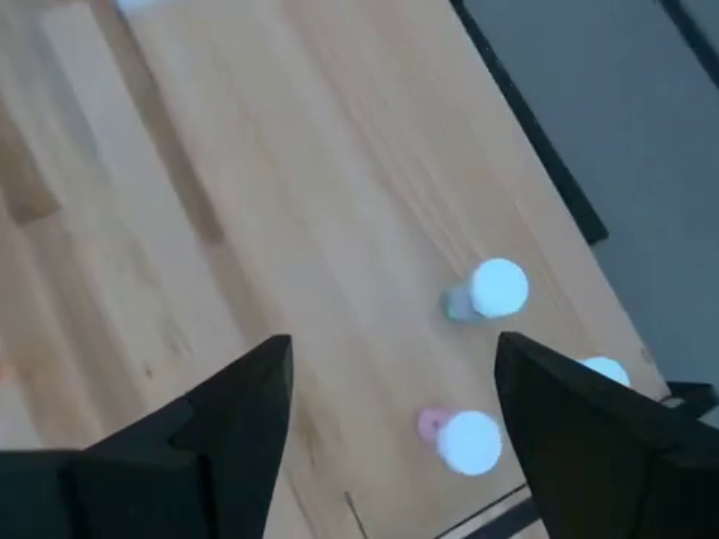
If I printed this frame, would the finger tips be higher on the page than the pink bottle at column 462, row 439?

Yes.

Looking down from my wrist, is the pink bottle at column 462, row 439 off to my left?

No

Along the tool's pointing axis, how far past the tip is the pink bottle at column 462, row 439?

Something like 0.074m.

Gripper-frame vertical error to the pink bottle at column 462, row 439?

Shift 0.085m down.

